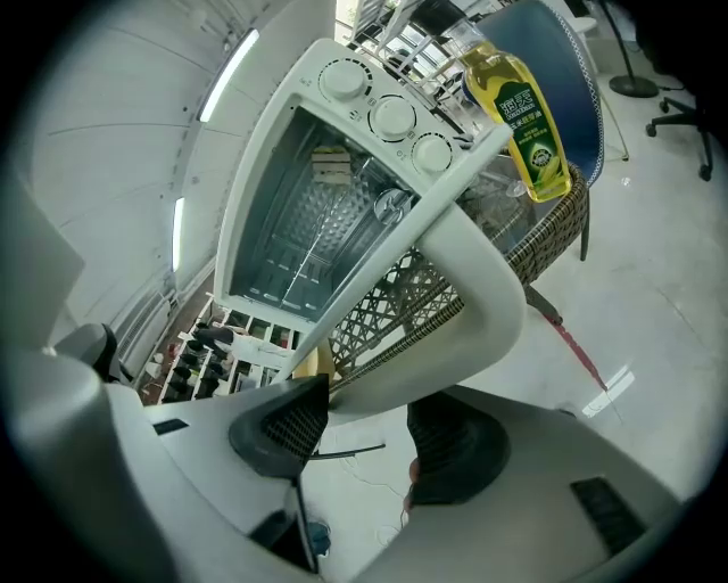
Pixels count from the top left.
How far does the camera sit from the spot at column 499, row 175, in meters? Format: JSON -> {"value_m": 0.175}
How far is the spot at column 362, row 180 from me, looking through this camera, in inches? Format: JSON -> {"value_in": 15.0}
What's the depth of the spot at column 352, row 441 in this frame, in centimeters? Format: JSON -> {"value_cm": 105.4}
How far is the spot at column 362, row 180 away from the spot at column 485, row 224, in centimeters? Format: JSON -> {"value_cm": 31.4}
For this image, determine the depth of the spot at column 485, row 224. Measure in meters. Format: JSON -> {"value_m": 0.190}
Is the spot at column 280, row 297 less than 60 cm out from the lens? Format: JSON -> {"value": true}
